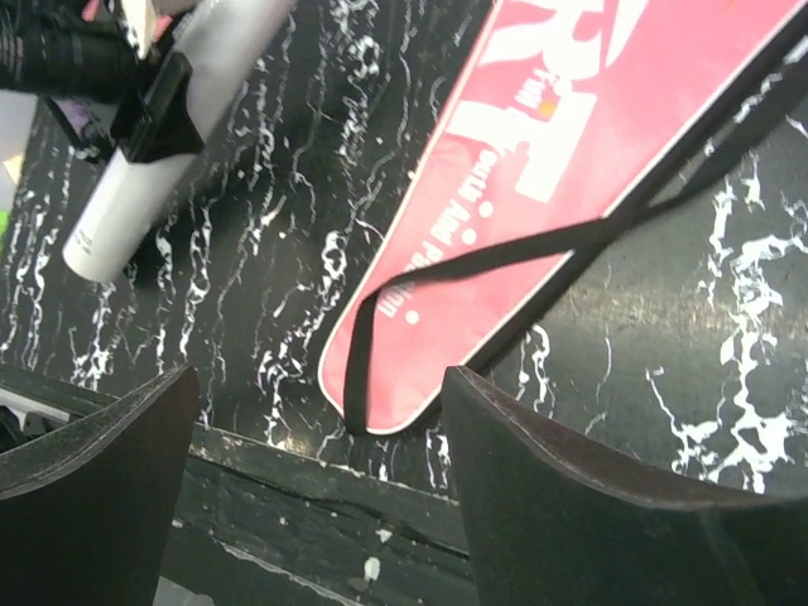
Q1. If this photo were flipped top to bottom, would the black strap seen at (585, 236) appear to the left or right of the tube seen at (224, 38)?
A1. Right.

Q2. Rotate this image 180 degrees: would the black strap seen at (585, 236) then appear higher than the tube seen at (224, 38)?
A2. Yes.

Q3. Printed on a clear overhead transparency and flipped over, which side of the tube seen at (224, 38) would the black strap seen at (585, 236) show up on, right or left?
A3. Left.

Q4. To set a cup down as far from the pink cover seen at (592, 78) as possible, which side of the image should it go on, left or right?
A4. Left.

